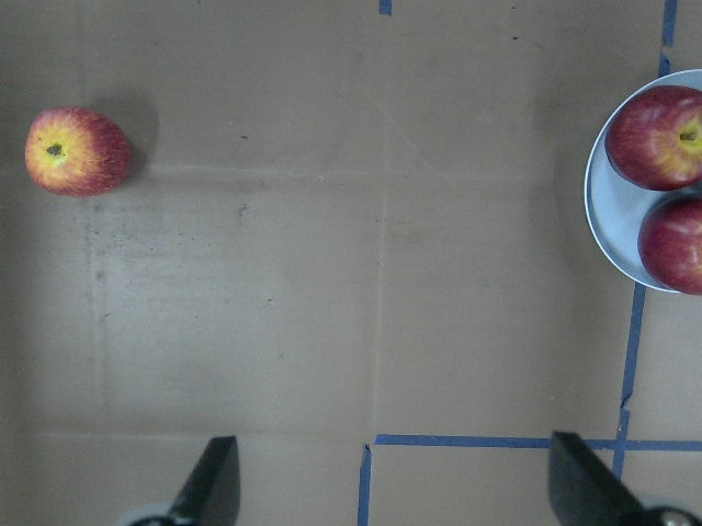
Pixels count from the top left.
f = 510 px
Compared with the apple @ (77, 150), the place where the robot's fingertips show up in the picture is lower.
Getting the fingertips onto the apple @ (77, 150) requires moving 8 inches to the left, 5 inches up and 8 inches forward.
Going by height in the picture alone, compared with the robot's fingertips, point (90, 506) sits lower.
